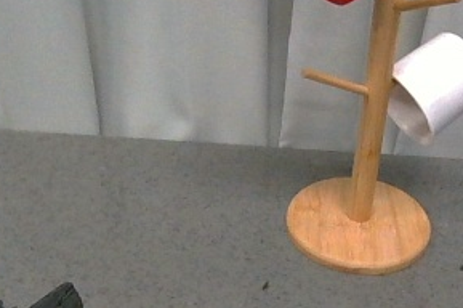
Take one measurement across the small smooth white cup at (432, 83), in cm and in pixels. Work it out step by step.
Physical size ≈ 6.3 cm
Endpoints: (408, 55), (459, 114)
Size in pixels = √((459 - 408)² + (114 - 55)²) = 78 px
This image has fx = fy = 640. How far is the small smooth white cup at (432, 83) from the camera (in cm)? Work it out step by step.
Distance from the camera = focal length × physical size / size in pixels = 640 × 6.3 / 78 = 51.7 cm
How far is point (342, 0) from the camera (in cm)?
40.2
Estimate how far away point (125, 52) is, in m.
0.659
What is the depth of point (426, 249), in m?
0.566
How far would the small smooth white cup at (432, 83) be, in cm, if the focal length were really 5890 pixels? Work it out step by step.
Distance from the camera = focal length × physical size / size in pixels = 5890 × 6.3 / 78 = 475.7 cm
